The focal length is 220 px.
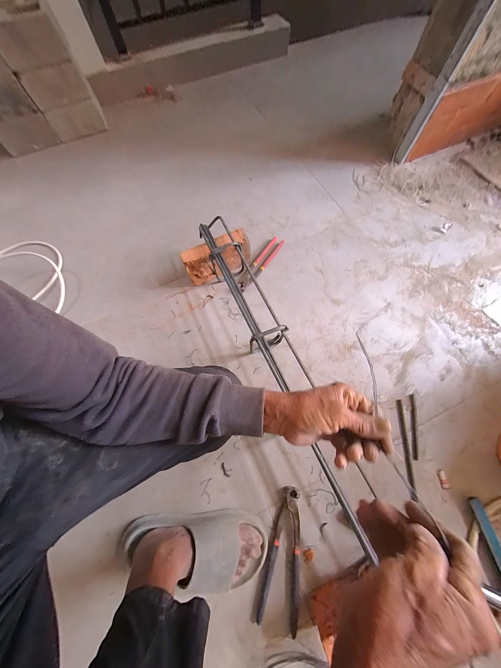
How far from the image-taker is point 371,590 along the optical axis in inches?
6.77

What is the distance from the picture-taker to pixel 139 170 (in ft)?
2.856

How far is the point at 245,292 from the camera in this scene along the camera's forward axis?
2.066 feet

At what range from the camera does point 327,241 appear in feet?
2.252

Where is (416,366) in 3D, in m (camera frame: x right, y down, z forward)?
(0.415, 0.081, 0.539)

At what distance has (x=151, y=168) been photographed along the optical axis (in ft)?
2.839

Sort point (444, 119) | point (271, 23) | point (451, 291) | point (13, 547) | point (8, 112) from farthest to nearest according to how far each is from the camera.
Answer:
point (271, 23)
point (8, 112)
point (444, 119)
point (451, 291)
point (13, 547)

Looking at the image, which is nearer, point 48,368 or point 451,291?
point 48,368

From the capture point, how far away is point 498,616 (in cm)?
38.3

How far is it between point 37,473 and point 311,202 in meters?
0.913

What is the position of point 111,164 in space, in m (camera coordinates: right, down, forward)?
(-0.569, -0.696, 0.884)

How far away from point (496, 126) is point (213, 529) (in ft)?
5.136

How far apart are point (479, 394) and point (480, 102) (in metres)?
0.886

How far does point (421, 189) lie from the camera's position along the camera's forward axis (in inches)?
28.94

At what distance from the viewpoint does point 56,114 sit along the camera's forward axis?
2.756 ft

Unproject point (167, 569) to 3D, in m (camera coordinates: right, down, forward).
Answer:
(-0.130, 0.366, 0.335)

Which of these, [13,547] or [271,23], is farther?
[271,23]

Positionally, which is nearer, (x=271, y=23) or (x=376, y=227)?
(x=376, y=227)

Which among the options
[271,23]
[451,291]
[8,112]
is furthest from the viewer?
[271,23]

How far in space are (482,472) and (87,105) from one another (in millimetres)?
1688

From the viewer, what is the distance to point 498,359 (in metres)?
0.539

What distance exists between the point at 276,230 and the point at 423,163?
603 mm

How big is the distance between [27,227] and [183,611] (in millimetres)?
1160
